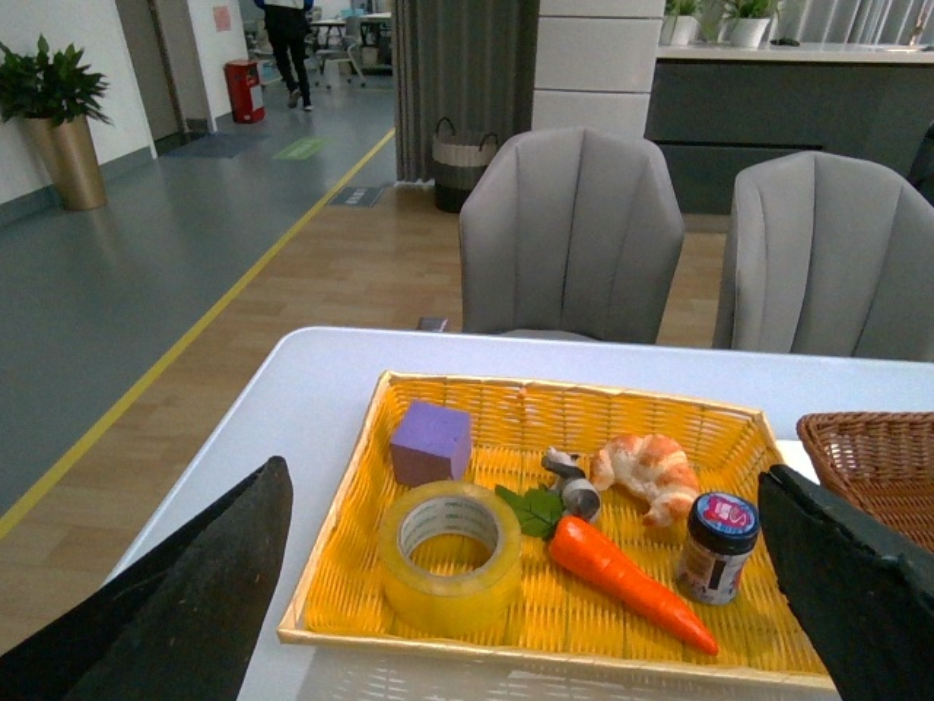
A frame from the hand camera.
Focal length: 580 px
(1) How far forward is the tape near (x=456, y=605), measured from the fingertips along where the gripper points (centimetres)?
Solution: That'd be 19.0 cm.
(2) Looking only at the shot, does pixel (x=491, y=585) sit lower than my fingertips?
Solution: Yes.
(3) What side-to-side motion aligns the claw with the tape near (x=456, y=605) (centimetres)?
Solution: Estimate: 1.5 cm to the left.
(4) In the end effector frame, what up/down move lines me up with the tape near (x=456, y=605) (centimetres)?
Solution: You need 28.6 cm down.
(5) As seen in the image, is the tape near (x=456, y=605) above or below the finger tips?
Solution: In the image, the tape near (x=456, y=605) is below the finger tips.
